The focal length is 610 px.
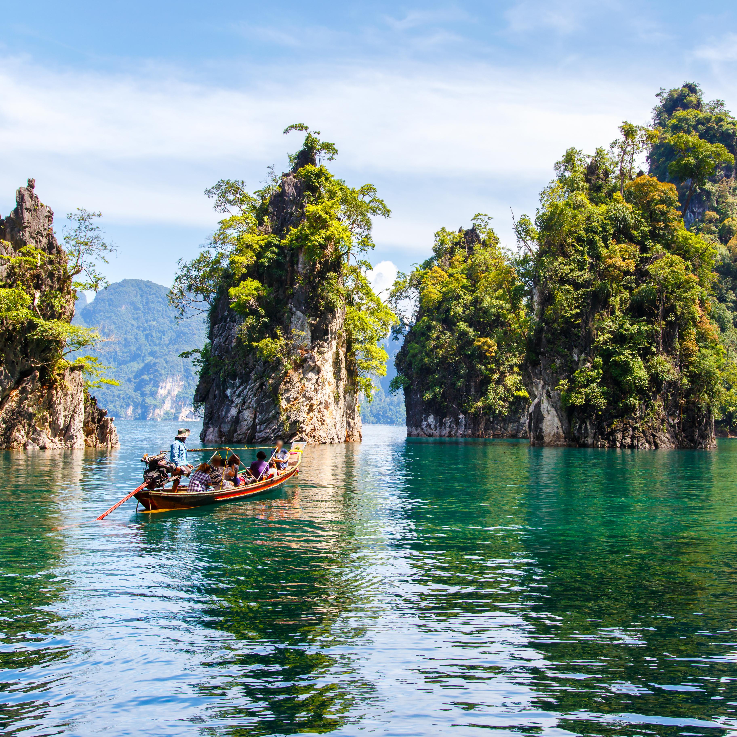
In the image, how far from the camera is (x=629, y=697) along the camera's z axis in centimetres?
619

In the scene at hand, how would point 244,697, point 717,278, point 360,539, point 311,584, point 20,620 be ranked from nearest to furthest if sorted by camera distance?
point 244,697
point 20,620
point 311,584
point 360,539
point 717,278

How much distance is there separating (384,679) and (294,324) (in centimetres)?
4545

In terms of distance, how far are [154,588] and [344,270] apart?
148ft

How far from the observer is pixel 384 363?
62.5m

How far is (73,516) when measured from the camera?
637 inches

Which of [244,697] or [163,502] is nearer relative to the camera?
[244,697]

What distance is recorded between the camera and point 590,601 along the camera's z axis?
937 cm

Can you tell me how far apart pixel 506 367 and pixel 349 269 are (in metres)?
29.1

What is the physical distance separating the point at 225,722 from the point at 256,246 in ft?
161

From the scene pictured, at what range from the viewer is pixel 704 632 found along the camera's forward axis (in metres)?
7.98

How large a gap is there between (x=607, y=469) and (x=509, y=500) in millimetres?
12102

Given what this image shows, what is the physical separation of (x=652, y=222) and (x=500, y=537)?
4509 centimetres

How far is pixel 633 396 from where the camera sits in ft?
150

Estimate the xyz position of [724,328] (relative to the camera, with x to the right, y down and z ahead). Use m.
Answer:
(40.45, -4.58, 69.69)

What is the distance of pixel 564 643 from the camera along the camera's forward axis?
767 centimetres

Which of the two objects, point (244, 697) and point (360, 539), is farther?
point (360, 539)

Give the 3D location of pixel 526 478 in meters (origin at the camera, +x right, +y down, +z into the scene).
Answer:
(6.78, 4.74, 26.38)

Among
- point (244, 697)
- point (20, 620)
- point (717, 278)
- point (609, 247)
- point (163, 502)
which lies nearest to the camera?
point (244, 697)

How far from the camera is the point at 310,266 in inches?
2021

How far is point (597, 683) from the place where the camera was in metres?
6.52

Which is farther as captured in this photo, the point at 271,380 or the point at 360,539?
the point at 271,380

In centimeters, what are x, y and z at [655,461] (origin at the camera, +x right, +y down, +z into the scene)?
(1650, 533, 3528)
